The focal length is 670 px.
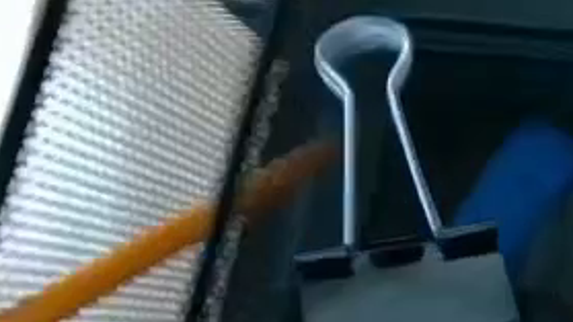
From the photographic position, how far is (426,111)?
20.2 cm

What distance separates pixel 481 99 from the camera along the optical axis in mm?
195

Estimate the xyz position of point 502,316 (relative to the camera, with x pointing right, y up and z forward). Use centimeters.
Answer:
(3.2, -2.3, 9.4)

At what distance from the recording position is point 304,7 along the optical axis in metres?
0.134

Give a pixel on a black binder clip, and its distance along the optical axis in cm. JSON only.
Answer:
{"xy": [401, 302], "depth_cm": 9.7}

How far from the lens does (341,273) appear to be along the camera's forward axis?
0.331 ft

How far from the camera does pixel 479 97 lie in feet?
0.642

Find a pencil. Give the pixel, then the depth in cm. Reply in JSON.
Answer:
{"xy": [50, 314], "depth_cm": 12.1}

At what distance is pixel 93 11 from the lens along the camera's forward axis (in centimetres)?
14.0

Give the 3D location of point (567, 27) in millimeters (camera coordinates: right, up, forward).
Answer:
(84, 40, 192)

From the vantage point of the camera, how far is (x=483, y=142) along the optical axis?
0.191m

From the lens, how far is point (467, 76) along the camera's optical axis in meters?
0.200

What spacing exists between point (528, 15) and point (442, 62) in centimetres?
3.0
